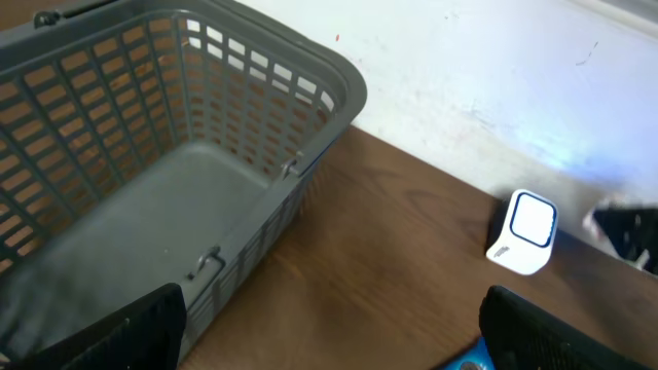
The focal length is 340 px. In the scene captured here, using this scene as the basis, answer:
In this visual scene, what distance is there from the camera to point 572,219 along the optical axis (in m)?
0.643

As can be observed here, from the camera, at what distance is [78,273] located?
1.410 ft

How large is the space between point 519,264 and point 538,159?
0.189m

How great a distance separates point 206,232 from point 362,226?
0.836 feet

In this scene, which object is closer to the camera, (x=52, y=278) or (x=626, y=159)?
(x=52, y=278)

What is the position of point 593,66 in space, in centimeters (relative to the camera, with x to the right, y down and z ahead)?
(36.8, -16.7, 46.2)

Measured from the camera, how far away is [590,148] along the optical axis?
0.539 metres

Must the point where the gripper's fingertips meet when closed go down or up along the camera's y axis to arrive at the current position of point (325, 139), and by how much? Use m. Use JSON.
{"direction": "up", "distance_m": 0.074}

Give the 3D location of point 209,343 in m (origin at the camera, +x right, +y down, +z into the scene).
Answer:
(-0.158, 0.205, 0.429)

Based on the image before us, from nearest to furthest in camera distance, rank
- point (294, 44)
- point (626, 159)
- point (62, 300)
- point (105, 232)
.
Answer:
point (294, 44)
point (62, 300)
point (105, 232)
point (626, 159)

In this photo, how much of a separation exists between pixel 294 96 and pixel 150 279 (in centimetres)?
30.9

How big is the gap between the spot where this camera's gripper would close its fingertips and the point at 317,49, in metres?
0.340

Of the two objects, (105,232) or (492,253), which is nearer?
(105,232)

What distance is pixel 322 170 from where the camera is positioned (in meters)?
0.636

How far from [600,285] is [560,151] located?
0.882 feet

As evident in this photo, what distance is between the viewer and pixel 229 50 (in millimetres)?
431

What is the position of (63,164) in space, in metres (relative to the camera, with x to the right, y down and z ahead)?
(-0.315, -0.024, 0.388)

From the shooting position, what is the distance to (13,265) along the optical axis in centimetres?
40.9

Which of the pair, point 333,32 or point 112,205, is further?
point 333,32

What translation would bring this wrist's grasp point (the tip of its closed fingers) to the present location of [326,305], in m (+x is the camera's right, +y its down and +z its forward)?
(-0.006, 0.143, 0.393)

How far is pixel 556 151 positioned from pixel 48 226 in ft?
2.520

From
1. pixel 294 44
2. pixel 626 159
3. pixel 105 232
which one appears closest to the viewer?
pixel 294 44

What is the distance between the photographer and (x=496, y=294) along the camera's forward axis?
0.289 ft

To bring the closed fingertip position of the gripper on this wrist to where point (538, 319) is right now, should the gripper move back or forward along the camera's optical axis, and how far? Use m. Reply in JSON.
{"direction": "back", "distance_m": 0.023}

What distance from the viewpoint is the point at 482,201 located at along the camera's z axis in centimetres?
67.3

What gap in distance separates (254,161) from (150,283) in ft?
0.766

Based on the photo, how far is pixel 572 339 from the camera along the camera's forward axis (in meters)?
0.063
